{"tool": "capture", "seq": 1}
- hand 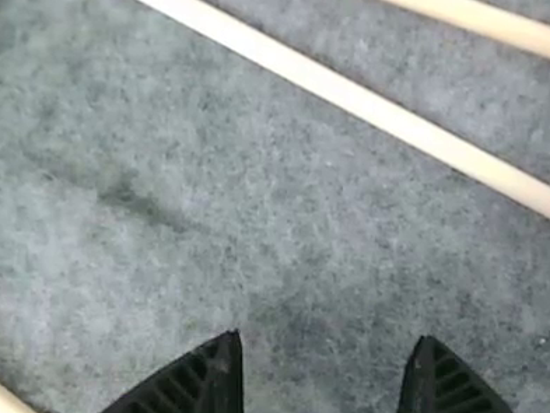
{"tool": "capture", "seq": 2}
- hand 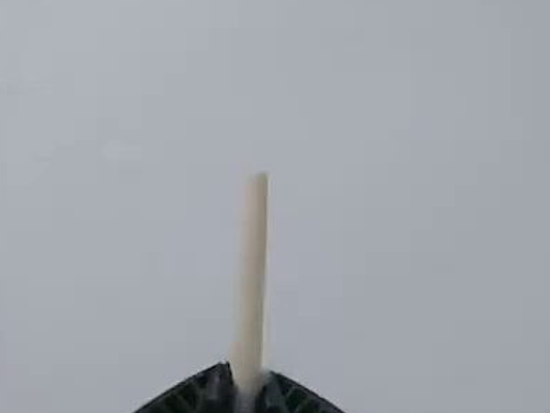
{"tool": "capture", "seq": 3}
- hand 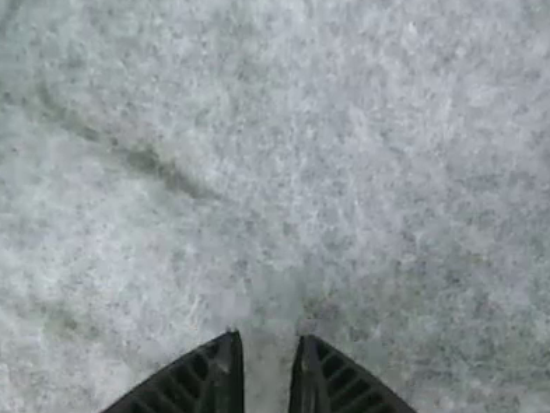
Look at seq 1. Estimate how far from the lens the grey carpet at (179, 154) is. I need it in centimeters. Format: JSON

{"answer_cm": 13.6}

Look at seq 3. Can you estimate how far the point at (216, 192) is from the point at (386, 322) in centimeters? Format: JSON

{"answer_cm": 4.5}

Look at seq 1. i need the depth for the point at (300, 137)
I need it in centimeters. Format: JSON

{"answer_cm": 13.5}

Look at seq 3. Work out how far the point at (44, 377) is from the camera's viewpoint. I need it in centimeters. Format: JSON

{"answer_cm": 13.1}

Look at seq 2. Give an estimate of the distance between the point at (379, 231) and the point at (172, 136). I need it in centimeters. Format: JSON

{"answer_cm": 16.7}

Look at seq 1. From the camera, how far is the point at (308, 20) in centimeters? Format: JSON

{"answer_cm": 13.6}

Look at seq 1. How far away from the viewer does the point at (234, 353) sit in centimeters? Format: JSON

{"answer_cm": 11.8}

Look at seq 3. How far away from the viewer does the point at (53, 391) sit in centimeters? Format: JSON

{"answer_cm": 13.1}

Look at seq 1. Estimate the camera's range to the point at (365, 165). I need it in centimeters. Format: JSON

{"answer_cm": 13.5}

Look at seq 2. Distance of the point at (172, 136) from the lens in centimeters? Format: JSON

{"answer_cm": 45.2}

